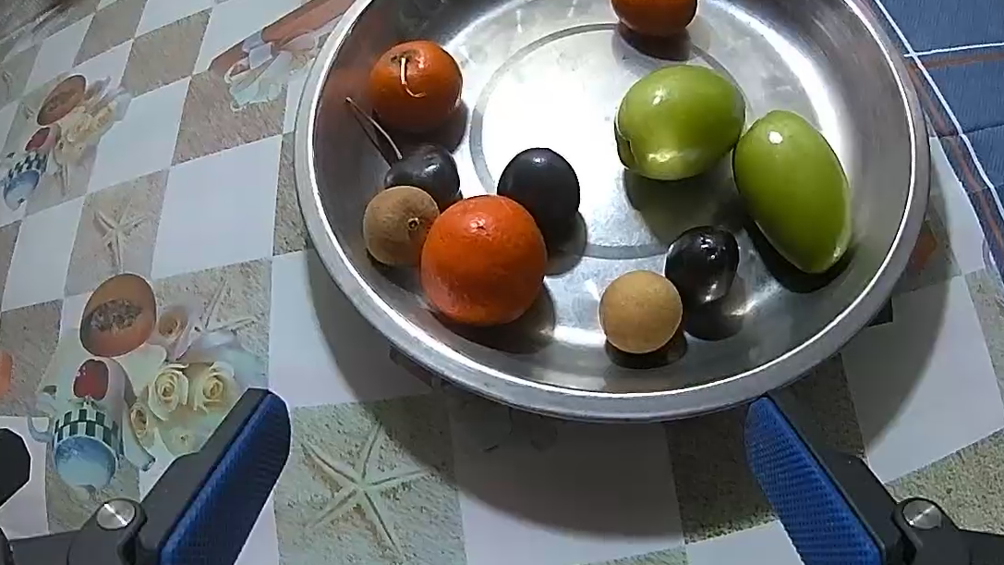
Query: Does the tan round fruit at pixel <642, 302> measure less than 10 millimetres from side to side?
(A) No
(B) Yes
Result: A
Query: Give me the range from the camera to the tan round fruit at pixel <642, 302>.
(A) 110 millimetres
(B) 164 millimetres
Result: B
